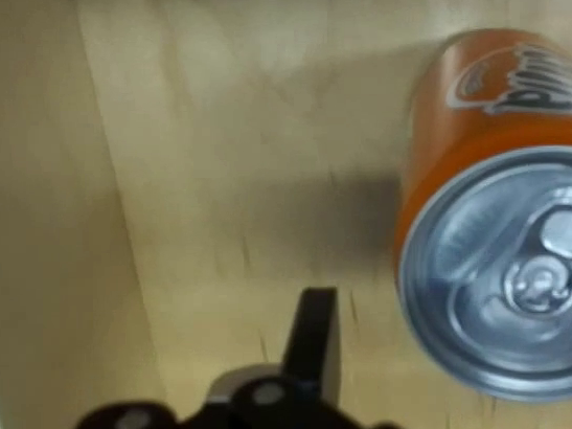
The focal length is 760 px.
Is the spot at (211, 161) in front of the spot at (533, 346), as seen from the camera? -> no
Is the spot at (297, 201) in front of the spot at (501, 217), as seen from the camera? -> no
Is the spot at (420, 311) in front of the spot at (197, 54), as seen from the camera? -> yes
